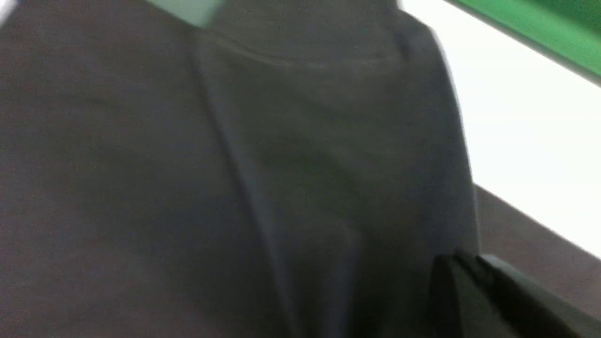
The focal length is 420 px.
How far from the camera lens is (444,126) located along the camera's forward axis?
0.180m

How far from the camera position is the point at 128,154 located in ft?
0.628

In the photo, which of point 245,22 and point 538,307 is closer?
point 538,307

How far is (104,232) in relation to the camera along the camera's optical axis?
182 mm

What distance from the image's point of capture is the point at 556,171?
169mm

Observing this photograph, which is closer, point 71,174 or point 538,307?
point 538,307

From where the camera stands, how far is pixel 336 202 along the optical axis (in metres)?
0.177

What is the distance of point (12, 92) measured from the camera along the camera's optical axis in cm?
20.9

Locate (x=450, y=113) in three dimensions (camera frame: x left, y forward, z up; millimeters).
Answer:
(-60, 181, 27)

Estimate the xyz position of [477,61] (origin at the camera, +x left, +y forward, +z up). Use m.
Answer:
(-0.074, 0.187, 0.051)

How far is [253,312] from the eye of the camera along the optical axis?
0.545 ft

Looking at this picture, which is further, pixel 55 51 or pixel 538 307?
pixel 55 51

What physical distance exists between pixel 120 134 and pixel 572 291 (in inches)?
7.69

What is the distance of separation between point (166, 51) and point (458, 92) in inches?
5.30

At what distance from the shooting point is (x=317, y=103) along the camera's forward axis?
19.0 cm

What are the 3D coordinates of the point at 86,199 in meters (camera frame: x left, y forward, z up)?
(0.098, 0.187, -0.010)

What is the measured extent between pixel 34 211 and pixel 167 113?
0.072 m

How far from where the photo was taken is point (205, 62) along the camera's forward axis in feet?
0.655

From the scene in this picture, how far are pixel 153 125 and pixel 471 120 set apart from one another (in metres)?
0.139

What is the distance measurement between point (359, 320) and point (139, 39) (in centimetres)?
16.4

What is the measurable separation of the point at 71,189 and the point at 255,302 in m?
0.098
